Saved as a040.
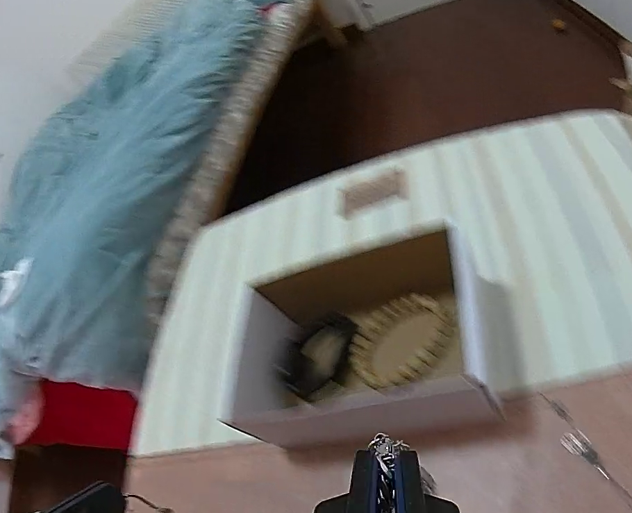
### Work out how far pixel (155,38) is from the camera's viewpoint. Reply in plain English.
About 1773 millimeters from the camera.

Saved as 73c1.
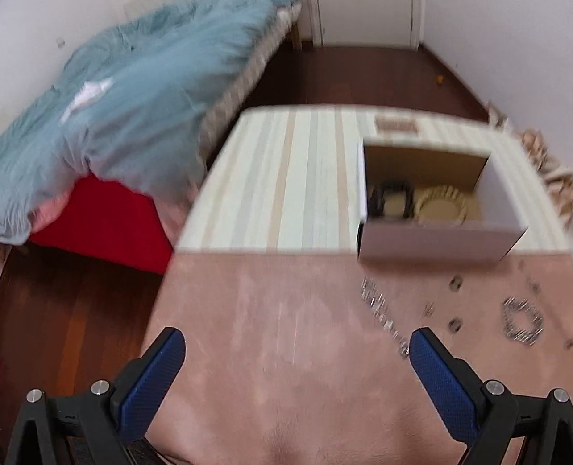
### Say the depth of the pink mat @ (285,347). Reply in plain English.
245 millimeters from the camera.

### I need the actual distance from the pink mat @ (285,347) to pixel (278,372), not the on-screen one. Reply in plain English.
26 millimeters

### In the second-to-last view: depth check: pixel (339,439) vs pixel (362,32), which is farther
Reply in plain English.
My answer is pixel (362,32).

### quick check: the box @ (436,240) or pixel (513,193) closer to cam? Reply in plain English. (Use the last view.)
The box @ (436,240), it seems.

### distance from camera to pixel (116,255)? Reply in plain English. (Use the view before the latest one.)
The camera is 563 millimeters from pixel (116,255).

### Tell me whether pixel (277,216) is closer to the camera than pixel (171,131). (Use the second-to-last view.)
yes

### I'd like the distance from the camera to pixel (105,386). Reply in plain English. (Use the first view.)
About 521 millimeters.

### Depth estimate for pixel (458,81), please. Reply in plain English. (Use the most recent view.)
Estimated at 1317 millimeters.

